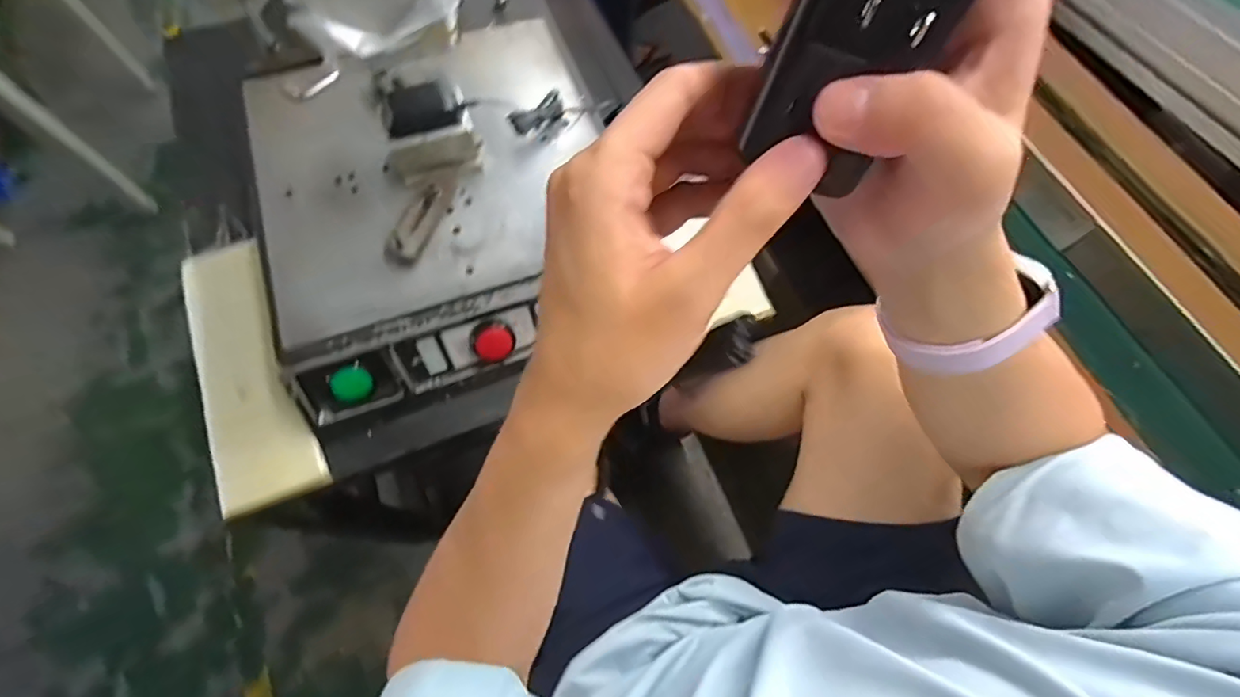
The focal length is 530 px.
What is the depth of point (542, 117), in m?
0.555
